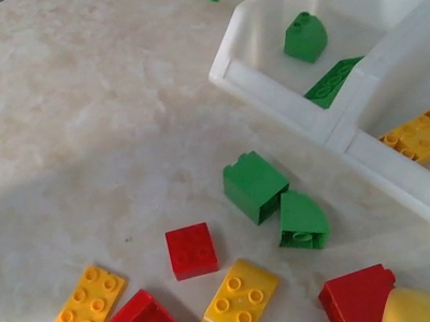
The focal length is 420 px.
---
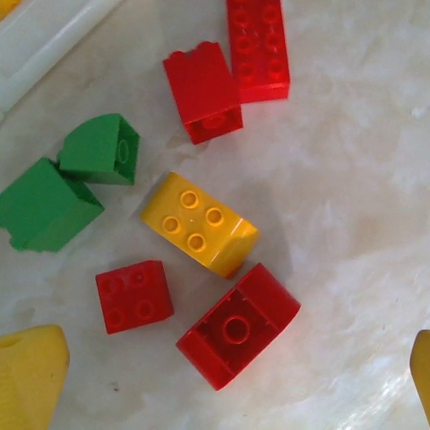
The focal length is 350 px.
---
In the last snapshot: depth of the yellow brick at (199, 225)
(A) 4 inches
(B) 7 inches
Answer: (B)
